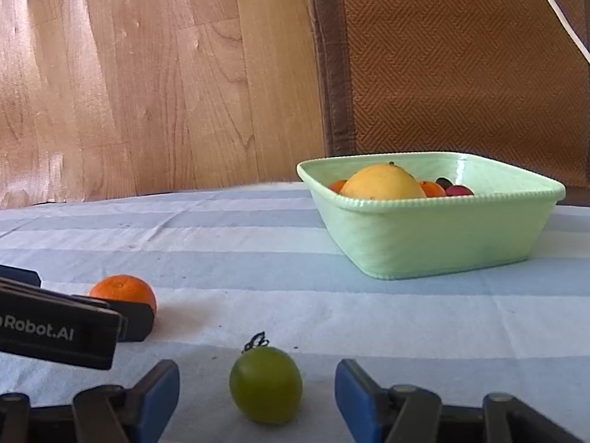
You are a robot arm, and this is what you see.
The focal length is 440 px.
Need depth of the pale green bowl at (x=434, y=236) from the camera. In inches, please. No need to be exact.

The pale green bowl at (x=434, y=236) sits about 10 in away.

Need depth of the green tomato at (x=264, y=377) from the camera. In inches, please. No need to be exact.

The green tomato at (x=264, y=377) sits about 6 in away.

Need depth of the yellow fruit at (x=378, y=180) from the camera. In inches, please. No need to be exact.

The yellow fruit at (x=378, y=180) sits about 10 in away.

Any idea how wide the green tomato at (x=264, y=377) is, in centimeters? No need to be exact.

My estimate is 3 cm.

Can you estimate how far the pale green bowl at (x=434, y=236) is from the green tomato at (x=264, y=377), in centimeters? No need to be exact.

14 cm

